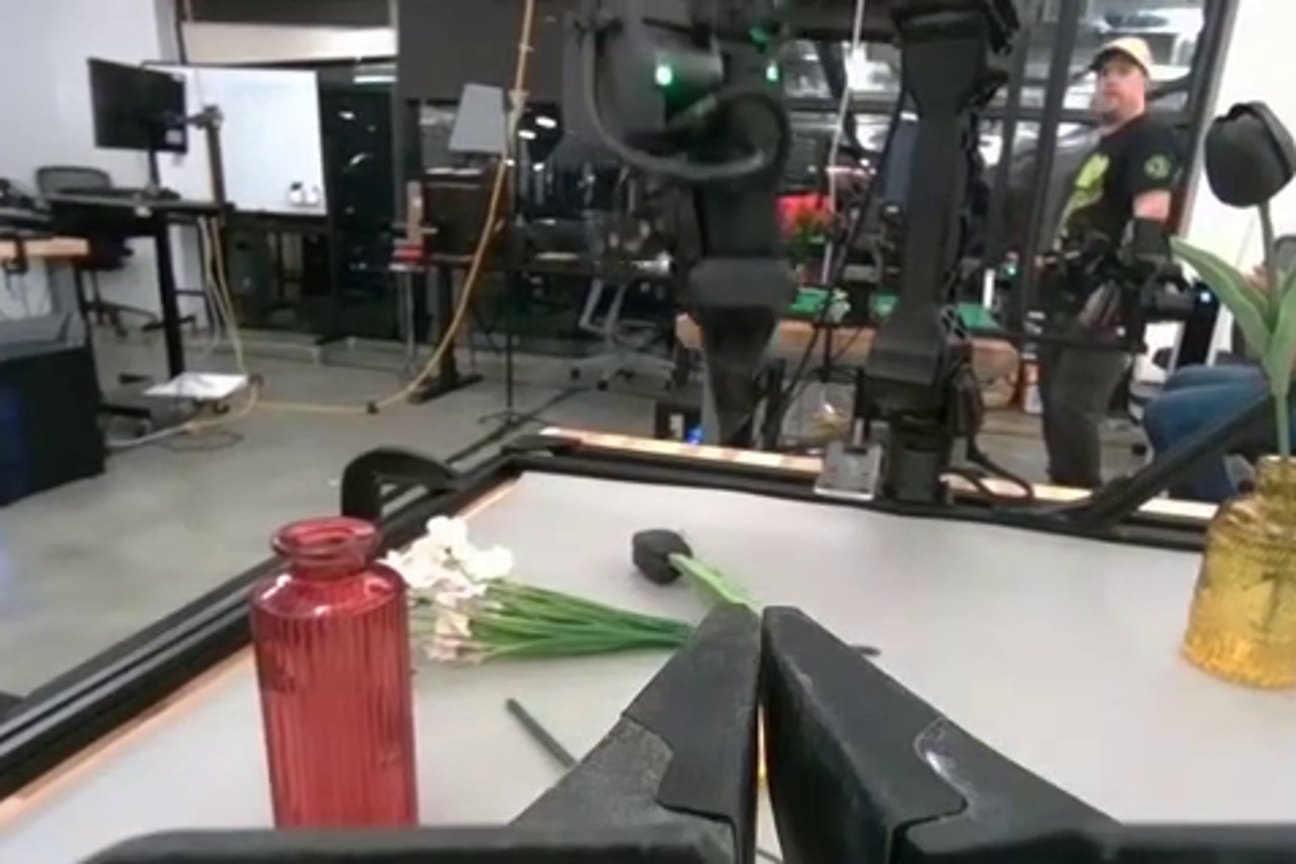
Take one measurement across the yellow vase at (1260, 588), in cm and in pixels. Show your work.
Physical size ~ 13.0 cm
Edges: (1238, 679), (1292, 461)
Size in pixels = sqrt((1292 - 1238)**2 + (679 - 461)**2) = 225 px
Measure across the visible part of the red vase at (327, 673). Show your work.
Physical size ~ 4.8 cm
Edges: (258, 677), (407, 670)
Size in pixels = sqrt((407 - 258)**2 + (677 - 670)**2) = 149 px
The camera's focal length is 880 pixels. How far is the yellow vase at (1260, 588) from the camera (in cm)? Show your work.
Depth = focal length * physical size / size in pixels = 880 * 13.0 / 225 = 50.8 cm
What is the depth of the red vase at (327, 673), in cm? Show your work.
Depth = focal length * physical size / size in pixels = 880 * 4.8 / 149 = 28.3 cm
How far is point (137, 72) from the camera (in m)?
3.471
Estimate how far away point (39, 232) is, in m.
3.318
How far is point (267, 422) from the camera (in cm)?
411.7
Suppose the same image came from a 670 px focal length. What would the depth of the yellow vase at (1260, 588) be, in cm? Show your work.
Depth = focal length * physical size / size in pixels = 670 * 13.0 / 225 = 38.7 cm
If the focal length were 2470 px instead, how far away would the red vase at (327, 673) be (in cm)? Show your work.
Depth = focal length * physical size / size in pixels = 2470 * 4.8 / 149 = 79.6 cm
